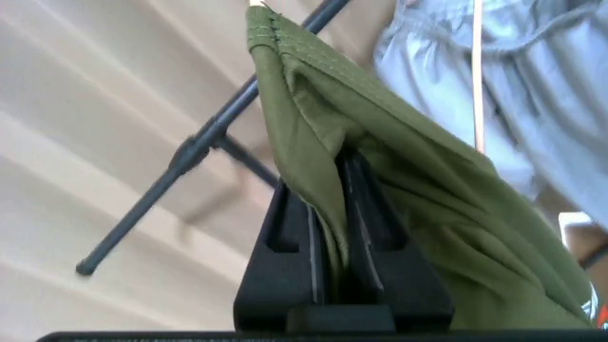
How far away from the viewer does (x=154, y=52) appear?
0.509 meters

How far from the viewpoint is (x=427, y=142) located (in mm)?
124

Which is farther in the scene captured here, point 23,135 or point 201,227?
point 201,227

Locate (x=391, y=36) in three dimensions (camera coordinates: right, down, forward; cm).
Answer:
(15.7, -22.6, 52.4)

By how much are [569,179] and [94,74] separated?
0.871m

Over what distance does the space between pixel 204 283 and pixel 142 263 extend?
0.154m

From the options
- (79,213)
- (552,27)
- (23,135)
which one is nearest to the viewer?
(552,27)

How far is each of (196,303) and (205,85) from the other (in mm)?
518

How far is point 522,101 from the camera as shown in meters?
0.496

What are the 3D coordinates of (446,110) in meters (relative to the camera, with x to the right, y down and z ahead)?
(0.275, -0.110, 0.575)

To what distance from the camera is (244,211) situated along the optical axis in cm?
70.6

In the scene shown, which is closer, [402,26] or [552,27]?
[552,27]

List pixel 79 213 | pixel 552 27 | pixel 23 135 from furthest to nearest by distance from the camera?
pixel 79 213 → pixel 23 135 → pixel 552 27

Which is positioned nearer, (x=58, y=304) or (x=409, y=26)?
(x=409, y=26)

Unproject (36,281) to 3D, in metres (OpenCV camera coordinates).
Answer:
(-0.539, 0.230, 0.628)

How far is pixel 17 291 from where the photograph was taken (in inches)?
25.03

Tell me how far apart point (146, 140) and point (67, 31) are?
0.202 metres

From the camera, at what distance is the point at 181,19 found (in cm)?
54.1

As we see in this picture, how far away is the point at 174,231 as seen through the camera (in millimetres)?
650

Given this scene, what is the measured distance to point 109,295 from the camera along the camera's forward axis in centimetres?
66.7

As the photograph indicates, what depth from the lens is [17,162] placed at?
1.831 feet

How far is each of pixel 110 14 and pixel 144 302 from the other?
0.583 metres

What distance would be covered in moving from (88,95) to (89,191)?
0.596 ft
